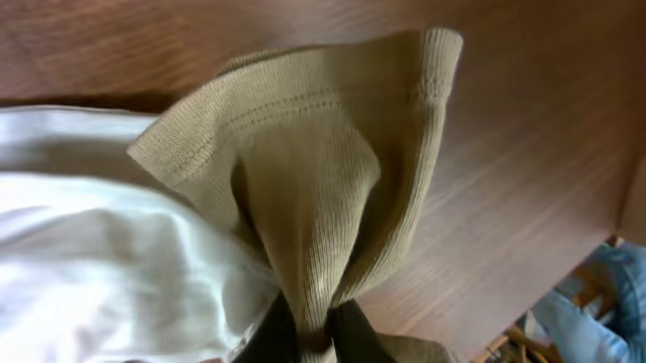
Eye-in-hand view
I'd like to know which is nearer the camera: point (577, 244) or point (448, 132).
Answer:
Point (448, 132).
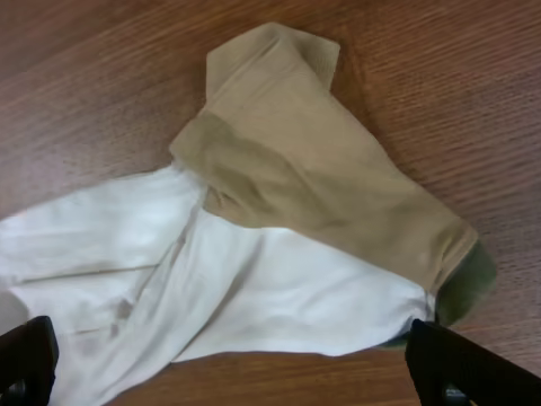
I'd like to know which is nearer the camera: point (221, 365) or point (425, 237).
Answer:
Point (425, 237).
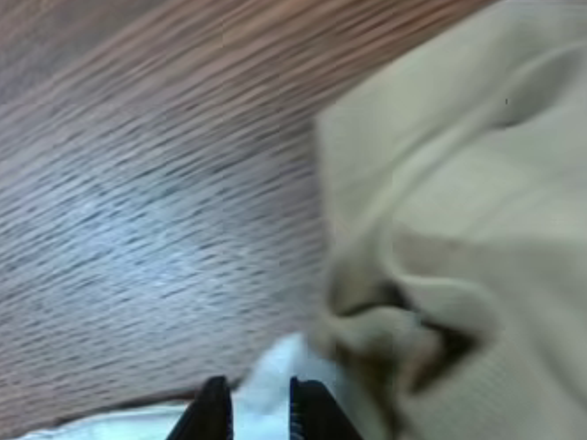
I'd like to know which is nearer the camera: point (497, 271) or point (126, 352).
Answer:
Point (497, 271).
